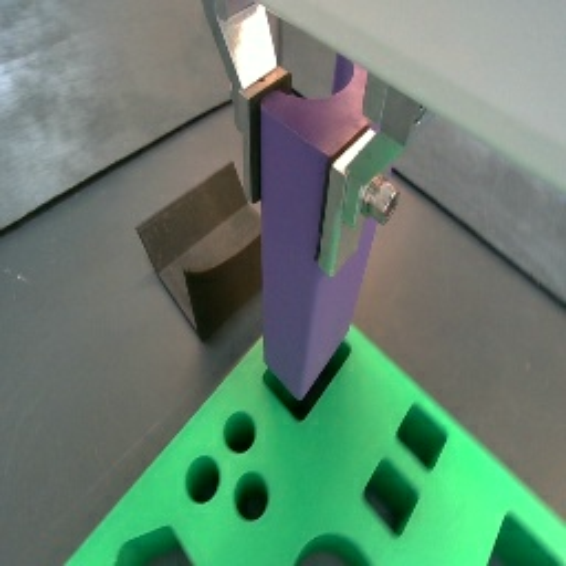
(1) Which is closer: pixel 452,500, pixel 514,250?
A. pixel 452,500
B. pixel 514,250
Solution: A. pixel 452,500
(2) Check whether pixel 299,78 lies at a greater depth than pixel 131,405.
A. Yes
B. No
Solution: A. Yes
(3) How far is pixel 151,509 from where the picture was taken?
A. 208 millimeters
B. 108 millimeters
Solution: A. 208 millimeters
